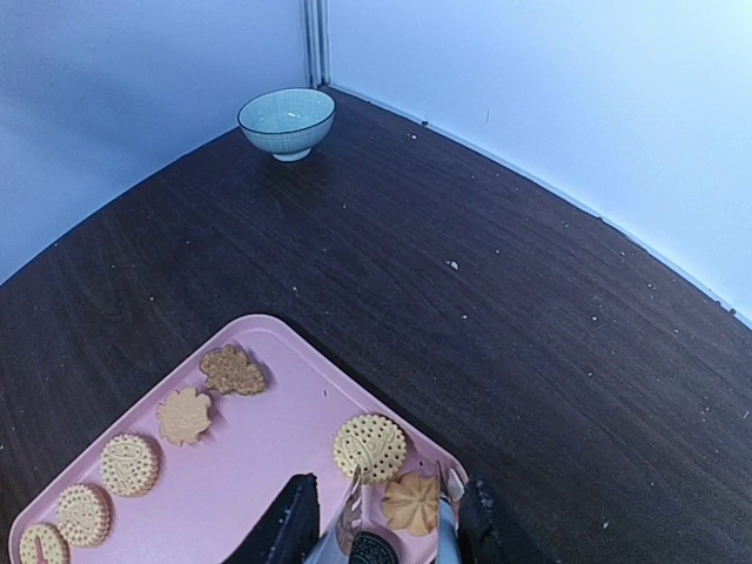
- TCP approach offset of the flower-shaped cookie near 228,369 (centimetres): 15.9
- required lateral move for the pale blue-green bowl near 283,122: left
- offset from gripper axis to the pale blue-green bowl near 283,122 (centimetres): 12.1 to the left and 8.1 up
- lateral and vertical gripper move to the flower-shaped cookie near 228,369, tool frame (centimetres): 11.3 to the left and 8.1 down
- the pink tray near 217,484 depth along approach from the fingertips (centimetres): 9.0
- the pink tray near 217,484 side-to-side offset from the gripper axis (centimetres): 11.1 to the left
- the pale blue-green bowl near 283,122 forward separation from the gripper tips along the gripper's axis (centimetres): 42.2
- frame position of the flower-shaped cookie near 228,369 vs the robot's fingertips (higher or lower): higher
